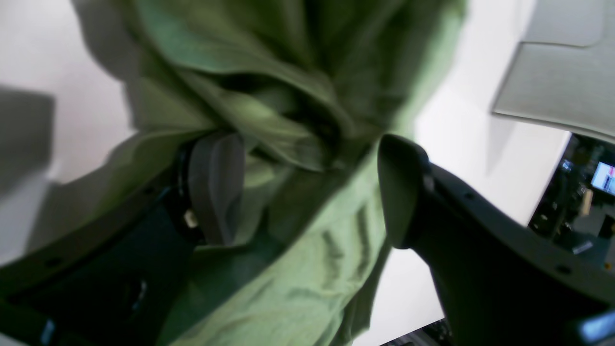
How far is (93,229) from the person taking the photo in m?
0.060

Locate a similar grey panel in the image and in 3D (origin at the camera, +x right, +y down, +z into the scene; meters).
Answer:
(557, 81), at (0.345, -0.127, 0.359)

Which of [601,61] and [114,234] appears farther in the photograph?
[601,61]

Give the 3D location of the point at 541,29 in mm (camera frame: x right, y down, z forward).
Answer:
(345, -213, 383)

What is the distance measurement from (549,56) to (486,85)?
0.103m

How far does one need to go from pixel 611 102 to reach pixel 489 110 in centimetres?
13.0

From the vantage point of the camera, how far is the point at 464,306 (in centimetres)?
6.7

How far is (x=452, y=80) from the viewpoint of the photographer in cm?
31.3

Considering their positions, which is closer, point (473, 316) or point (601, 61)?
point (473, 316)

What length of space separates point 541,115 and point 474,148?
3.55 inches

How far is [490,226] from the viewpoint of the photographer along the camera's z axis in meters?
0.061

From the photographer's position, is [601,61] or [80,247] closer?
[80,247]

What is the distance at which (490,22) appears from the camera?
0.318 metres

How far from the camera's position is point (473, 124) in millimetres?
380

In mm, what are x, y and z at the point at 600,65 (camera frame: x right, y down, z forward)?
(381, -140, 335)

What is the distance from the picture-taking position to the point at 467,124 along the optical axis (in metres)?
0.369

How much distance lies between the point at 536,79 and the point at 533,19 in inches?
3.91

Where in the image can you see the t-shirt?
(289, 57)

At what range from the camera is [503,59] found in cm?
37.5
